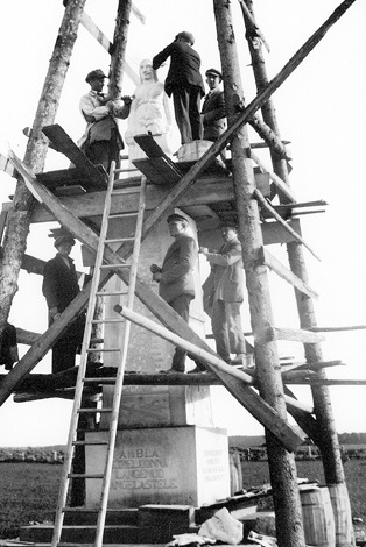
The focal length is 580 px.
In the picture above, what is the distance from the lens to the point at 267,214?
349 inches

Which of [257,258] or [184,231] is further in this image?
[184,231]

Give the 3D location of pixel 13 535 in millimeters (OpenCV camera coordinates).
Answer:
(-2405, 3727, 8167)

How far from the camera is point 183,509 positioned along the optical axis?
6.94 meters

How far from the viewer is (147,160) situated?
24.2 feet

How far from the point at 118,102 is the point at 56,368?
14.6 feet

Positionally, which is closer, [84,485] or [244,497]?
[244,497]

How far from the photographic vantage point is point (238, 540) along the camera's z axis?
6622mm

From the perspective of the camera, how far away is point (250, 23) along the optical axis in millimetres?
10625

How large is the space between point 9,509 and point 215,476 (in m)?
14.8

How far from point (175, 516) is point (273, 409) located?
5.94ft

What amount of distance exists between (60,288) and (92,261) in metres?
1.08

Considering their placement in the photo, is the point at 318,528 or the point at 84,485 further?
the point at 84,485

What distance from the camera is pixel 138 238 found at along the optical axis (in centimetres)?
720

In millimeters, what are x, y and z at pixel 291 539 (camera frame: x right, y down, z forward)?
(1187, 2901, 6270)

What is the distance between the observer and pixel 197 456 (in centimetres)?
769

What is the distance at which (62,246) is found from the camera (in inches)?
357

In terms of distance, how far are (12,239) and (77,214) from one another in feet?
3.27

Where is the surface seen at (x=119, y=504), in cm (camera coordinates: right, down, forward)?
(-86, 311, 775)

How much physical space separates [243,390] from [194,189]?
2.96 meters

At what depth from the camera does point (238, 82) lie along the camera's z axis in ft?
26.2
